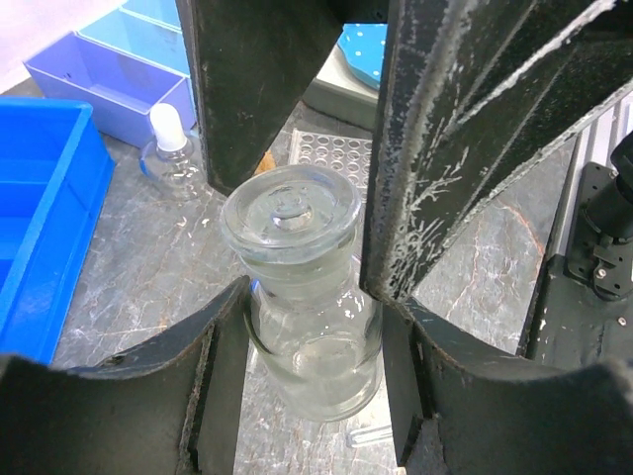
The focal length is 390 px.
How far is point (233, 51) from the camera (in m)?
0.12
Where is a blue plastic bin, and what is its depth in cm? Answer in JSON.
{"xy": [62, 210], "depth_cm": 35.3}
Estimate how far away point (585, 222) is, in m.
0.47
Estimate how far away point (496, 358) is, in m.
0.07
